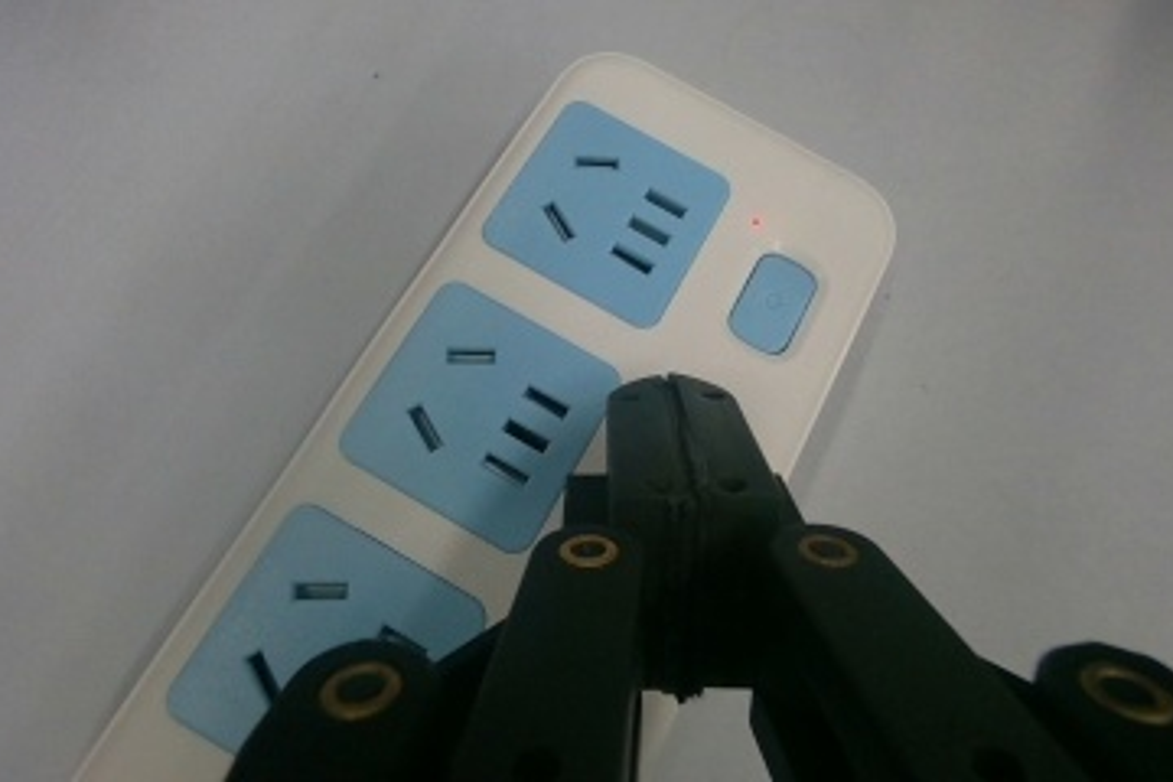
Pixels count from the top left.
Name the side of the blue switch button at [773, 304] where the strip is, right or left.
=> left
Suppose this photo were printed on window glass so it reads correctly from indoors. Seen from outdoors, is the blue switch button at [773, 304] to the right or left of the strip?
=> left
